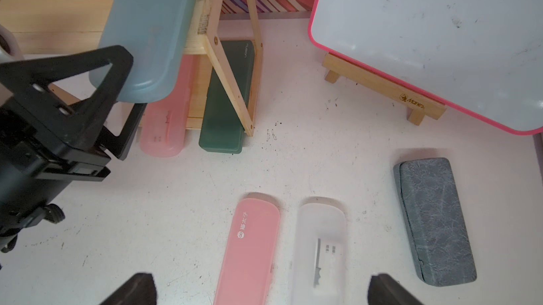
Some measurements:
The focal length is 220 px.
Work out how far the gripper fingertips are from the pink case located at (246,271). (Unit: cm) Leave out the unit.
26.9

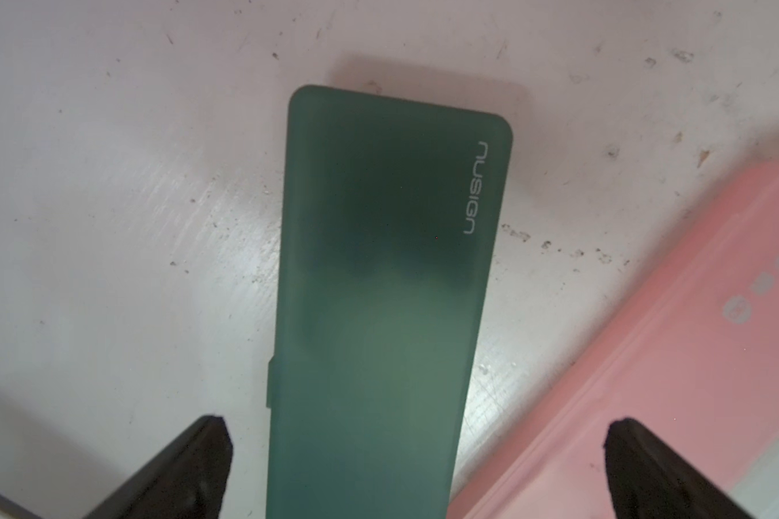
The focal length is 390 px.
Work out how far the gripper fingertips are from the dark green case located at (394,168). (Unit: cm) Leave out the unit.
7.0

